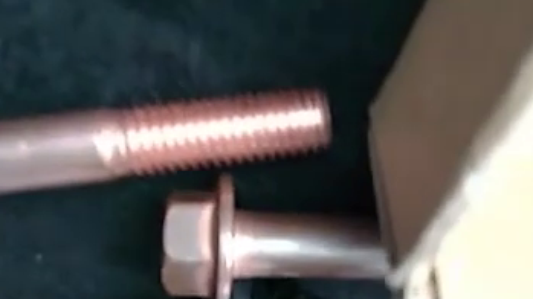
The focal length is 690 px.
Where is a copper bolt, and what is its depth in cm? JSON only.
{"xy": [217, 244], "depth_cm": 10.6}
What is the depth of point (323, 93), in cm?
10.7
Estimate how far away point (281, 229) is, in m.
0.109
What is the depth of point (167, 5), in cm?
10.1
